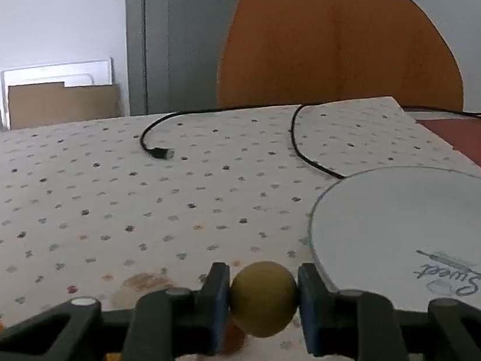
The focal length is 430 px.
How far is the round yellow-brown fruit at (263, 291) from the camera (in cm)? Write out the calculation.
True size ≈ 2.6 cm
Opposite edges: (263, 261), (263, 337)
Apparent size = 337 - 261 = 76 px
Distance = focal length · true size / apparent size = 430 · 2.6 / 76 = 14.7 cm
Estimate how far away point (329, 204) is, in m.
0.302
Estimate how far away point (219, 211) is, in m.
0.351
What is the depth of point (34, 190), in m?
0.357
